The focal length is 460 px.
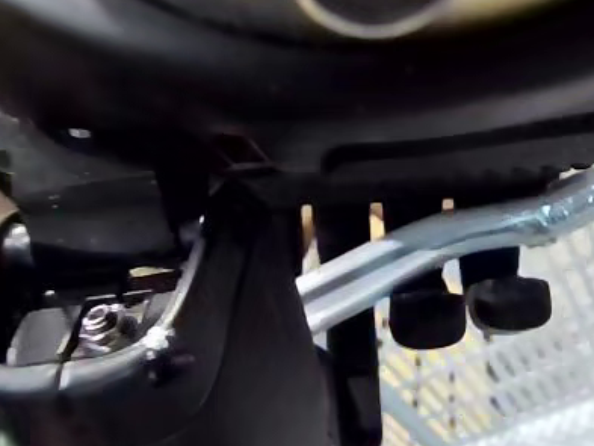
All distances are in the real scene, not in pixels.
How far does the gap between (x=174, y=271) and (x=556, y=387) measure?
368mm

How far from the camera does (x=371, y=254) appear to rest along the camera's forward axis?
10.1cm

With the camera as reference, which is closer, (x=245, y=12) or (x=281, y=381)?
(x=245, y=12)

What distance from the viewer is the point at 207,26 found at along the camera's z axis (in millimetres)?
48

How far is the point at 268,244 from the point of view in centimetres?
6.9

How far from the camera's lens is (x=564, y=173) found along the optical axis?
0.099 m

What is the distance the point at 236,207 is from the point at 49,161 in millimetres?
24

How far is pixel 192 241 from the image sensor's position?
0.061 metres

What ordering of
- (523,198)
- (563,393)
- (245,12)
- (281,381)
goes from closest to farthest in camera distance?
(245,12), (281,381), (523,198), (563,393)

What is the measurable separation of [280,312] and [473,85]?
41 mm

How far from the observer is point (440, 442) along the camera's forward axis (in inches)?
13.96

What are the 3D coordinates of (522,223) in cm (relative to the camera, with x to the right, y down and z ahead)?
(5.0, 0.0, 9.7)

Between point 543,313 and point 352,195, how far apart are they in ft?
0.259

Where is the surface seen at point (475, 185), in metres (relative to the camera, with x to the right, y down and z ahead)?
(0.035, -0.007, 0.089)

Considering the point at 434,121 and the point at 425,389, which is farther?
the point at 425,389

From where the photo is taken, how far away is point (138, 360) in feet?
0.156

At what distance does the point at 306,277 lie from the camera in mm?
103

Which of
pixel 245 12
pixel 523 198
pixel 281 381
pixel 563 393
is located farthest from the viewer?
pixel 563 393

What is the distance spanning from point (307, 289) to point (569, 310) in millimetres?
301

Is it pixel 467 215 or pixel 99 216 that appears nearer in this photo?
pixel 99 216

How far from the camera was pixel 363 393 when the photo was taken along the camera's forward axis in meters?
0.117

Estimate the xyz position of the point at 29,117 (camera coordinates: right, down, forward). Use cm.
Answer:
(-3.2, -1.2, 5.8)

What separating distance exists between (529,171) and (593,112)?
0.036 meters
